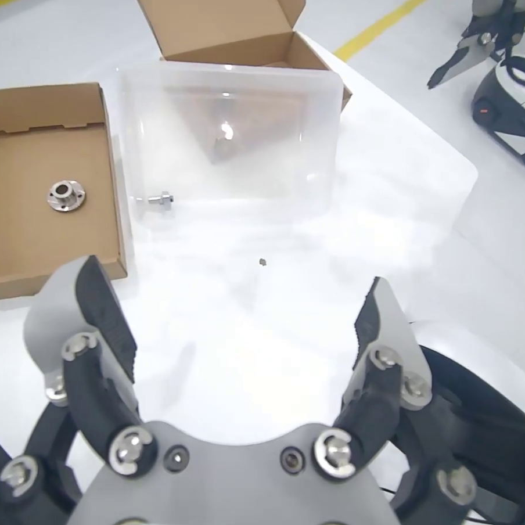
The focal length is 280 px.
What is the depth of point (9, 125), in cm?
45.4
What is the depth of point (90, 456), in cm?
33.8
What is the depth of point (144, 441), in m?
0.06
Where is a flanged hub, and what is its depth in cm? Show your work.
Location: (66, 197)
Edges: (47, 196), (85, 196)
Apparent span = 85 - 47 = 38 px
Real span ≈ 5.6 cm
Distance = focal length · real span / apparent span = 280 · 5.6 / 38 = 41.3 cm
